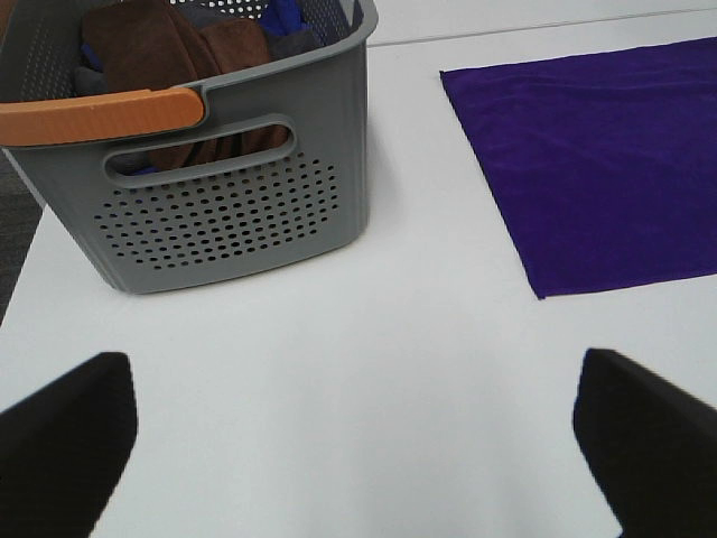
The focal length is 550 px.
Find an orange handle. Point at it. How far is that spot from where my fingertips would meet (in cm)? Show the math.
Where the fingertips would meet: pixel (356, 389), depth ≈ 12.1 cm
Orange handle: pixel (142, 111), depth ≈ 30.9 cm
Forward = object depth - fingertip depth = 30.9 - 12.1 = 18.8 cm
Right of the fingertips ≈ -11.8 cm
Down from the fingertips ≈ -10.5 cm
Distance = √(forward² + right² + down²) = √(18.8² + (-11.8)² + (-10.5)²) = 24.6 cm
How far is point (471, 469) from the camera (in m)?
0.353
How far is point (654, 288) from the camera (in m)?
0.433
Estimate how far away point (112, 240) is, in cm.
40.0
